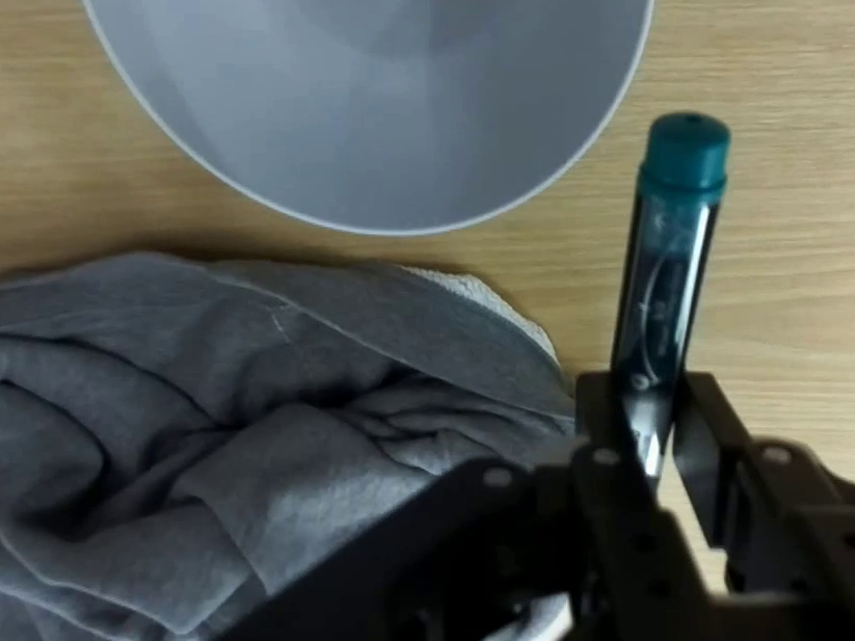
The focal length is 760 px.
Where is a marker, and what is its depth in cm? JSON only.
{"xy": [666, 286], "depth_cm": 14.3}
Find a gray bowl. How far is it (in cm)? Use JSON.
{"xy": [406, 119], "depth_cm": 28.7}
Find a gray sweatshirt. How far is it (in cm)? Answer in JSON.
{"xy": [250, 432], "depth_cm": 37.2}
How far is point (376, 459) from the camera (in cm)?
35.4
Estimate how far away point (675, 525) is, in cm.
10.2
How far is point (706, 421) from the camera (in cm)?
14.3
